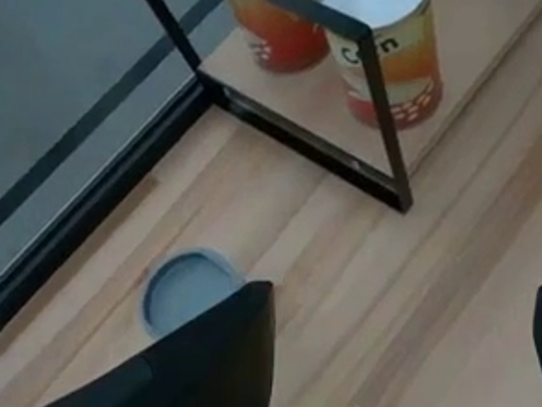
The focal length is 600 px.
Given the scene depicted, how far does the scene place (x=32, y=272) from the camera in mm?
484

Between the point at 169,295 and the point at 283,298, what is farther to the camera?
the point at 283,298

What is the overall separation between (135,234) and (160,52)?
4.878 feet

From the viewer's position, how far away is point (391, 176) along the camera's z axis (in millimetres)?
389

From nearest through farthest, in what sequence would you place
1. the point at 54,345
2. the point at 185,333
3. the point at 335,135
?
1. the point at 185,333
2. the point at 335,135
3. the point at 54,345

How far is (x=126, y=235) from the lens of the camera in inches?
19.32

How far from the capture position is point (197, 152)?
20.07 inches

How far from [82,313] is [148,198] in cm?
10.1

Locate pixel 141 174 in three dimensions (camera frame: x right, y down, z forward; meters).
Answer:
(-0.103, -0.023, 0.512)

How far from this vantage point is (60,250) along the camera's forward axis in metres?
0.491

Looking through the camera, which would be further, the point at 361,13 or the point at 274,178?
the point at 274,178

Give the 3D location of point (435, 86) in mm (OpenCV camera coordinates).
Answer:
(110, -79, 390)

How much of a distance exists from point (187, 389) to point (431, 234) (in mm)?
363

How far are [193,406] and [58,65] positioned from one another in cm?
208.4

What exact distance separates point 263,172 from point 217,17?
1.514m

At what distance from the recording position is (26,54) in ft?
6.802

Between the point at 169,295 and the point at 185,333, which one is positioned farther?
the point at 169,295

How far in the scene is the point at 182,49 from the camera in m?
0.475

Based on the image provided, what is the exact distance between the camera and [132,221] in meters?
0.496

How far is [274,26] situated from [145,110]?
4.625 feet

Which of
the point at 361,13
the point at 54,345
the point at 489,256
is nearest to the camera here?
the point at 361,13

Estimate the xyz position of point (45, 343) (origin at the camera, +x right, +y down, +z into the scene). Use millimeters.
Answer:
(-163, 103, 466)

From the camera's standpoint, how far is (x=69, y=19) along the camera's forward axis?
6.884 ft
